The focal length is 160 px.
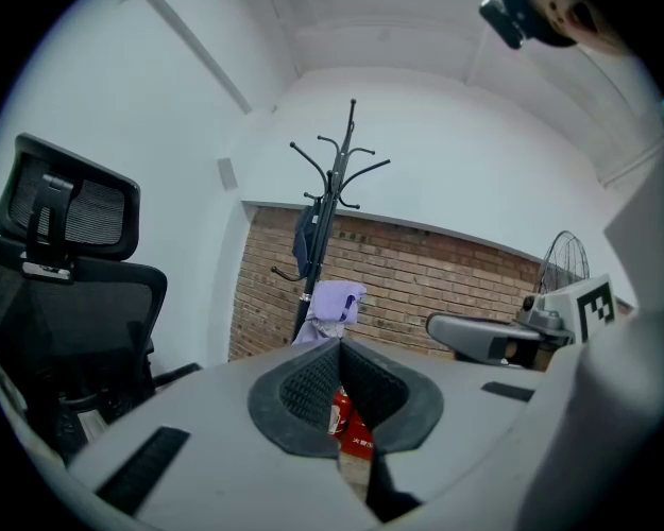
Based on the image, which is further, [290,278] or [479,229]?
[479,229]

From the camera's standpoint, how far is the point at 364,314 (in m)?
0.896

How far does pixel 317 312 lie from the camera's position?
0.404 metres

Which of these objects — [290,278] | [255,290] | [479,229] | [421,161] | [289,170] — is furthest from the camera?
[255,290]

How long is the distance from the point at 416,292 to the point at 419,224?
1.243 ft

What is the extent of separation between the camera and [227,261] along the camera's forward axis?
102.6 cm

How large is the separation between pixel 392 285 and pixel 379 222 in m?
0.382

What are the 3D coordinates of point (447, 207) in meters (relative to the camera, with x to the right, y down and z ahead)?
(0.613, -0.305, 0.708)

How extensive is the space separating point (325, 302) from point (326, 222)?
11.02 inches

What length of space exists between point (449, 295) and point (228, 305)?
149.7 cm

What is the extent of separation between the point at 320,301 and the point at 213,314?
100.6cm

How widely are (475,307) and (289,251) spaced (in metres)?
1.222

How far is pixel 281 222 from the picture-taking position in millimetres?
1086

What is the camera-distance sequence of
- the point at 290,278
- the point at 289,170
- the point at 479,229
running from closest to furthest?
1. the point at 290,278
2. the point at 479,229
3. the point at 289,170

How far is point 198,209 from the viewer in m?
0.837

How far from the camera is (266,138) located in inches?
40.43

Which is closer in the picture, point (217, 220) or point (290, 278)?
point (290, 278)

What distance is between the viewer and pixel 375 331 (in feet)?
2.860

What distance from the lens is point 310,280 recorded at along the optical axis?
0.546 m

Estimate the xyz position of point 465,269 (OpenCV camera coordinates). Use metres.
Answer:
(0.789, 0.027, 0.781)

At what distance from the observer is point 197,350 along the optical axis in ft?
2.922

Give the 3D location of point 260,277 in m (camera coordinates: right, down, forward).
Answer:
(-0.503, 0.088, 1.080)

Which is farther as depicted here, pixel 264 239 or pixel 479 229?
pixel 264 239
